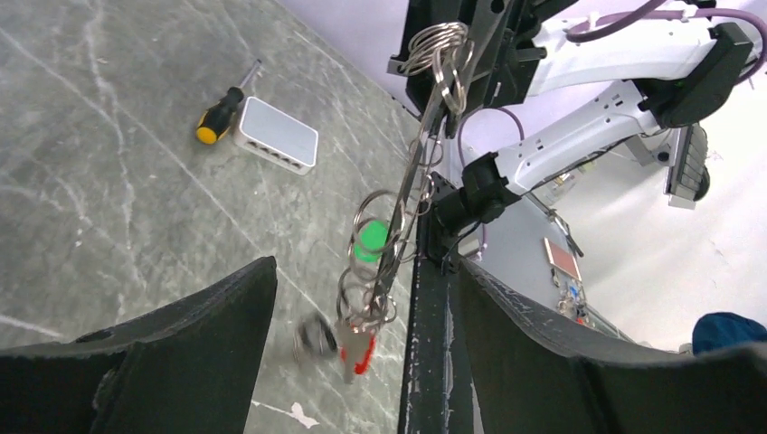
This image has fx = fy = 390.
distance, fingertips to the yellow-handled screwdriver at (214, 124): 349 mm
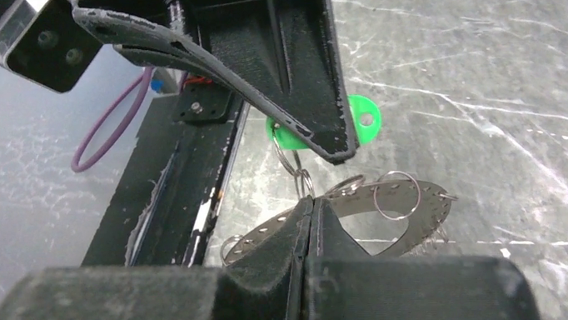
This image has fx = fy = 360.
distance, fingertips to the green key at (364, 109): 46 mm
